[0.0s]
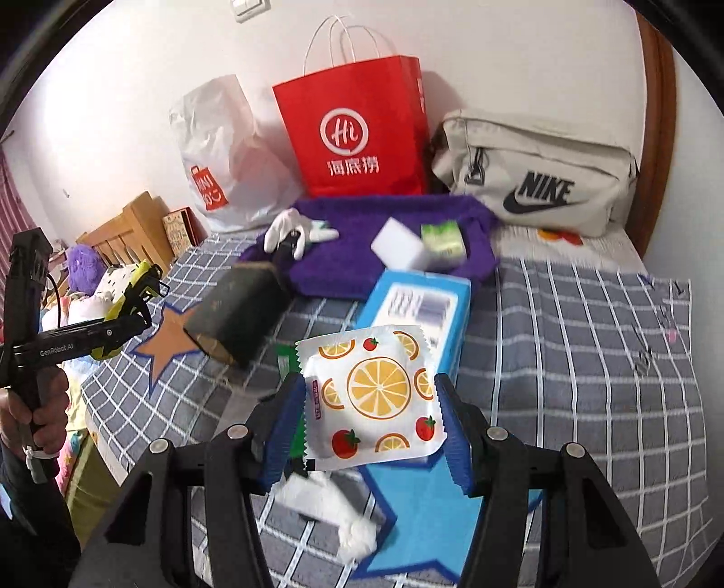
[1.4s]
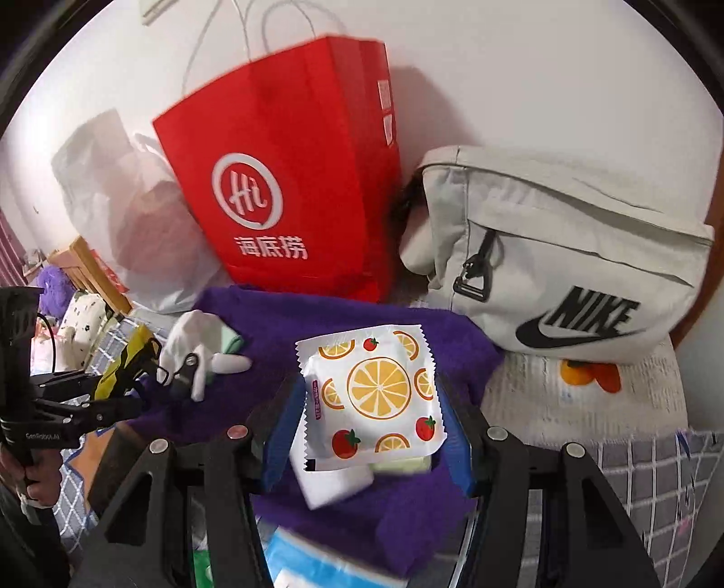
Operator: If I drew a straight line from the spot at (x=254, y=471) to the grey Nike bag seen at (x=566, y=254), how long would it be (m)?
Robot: ~0.226m.
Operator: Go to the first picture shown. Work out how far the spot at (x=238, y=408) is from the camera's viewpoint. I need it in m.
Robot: ~0.261m.
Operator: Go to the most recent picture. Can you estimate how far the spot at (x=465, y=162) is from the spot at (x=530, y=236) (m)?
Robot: ~0.073m.
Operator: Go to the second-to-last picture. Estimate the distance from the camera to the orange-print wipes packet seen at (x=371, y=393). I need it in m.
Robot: ~0.112m.
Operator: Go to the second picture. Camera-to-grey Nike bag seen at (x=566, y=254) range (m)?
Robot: ~0.168m.
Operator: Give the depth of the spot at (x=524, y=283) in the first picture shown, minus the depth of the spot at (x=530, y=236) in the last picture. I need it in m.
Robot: 0.126m.
